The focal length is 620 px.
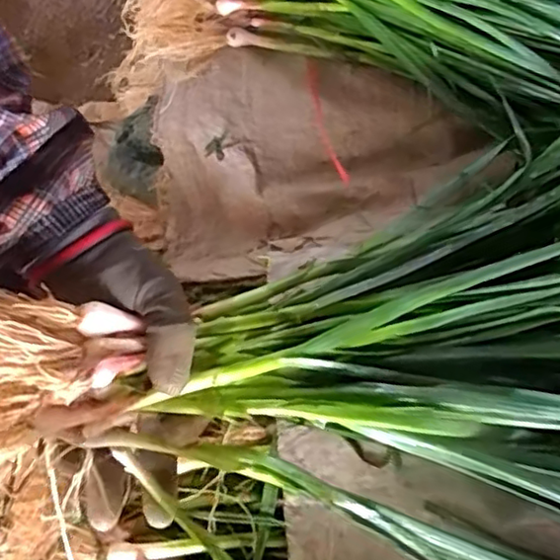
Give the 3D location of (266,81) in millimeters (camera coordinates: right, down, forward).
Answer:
(-14, -200, 596)

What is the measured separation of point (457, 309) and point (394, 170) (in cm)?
19.0

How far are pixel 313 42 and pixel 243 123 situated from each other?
0.11 metres

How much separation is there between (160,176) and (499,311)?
35.2cm

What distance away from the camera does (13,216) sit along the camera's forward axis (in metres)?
0.32

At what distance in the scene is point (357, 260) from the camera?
429mm

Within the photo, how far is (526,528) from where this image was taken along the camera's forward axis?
1.404ft

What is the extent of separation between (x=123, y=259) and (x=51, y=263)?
40 millimetres

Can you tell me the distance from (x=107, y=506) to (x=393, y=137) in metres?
0.39

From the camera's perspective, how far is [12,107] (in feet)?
1.05

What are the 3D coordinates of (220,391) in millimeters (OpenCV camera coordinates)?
(-32, 57, 352)

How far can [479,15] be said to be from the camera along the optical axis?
52.2 cm

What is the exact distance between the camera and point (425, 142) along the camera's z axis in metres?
0.57

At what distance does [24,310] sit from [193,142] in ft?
1.06

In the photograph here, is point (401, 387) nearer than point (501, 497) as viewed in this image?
Yes

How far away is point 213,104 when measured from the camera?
1.985 feet

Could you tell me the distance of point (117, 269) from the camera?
0.34 m

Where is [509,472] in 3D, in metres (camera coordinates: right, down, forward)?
(0.129, 0.104, 0.374)

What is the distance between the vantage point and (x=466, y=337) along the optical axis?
0.41 m
